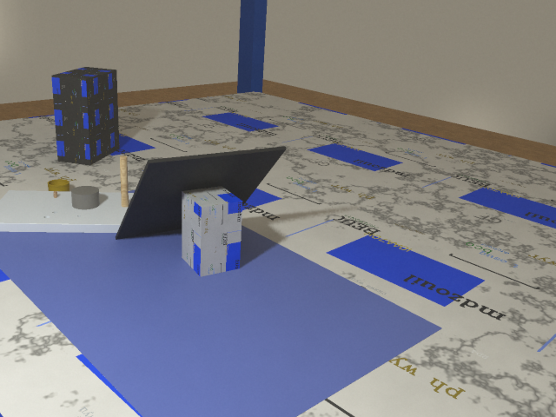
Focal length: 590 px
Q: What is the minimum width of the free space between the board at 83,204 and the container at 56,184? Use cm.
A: 1.4
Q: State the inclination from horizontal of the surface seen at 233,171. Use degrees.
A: 47
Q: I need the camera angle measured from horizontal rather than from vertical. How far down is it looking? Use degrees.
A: 21
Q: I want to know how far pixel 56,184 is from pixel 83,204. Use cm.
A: 12.5
